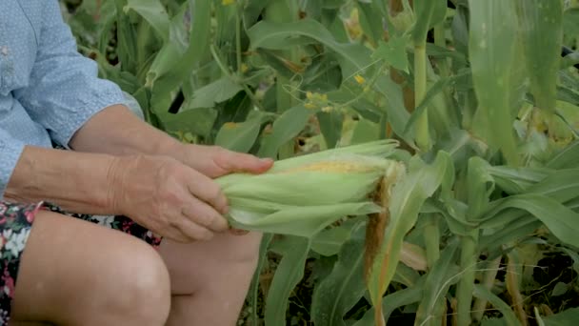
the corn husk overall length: 0.23 m
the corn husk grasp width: 0.10 m
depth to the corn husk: 1.99 m
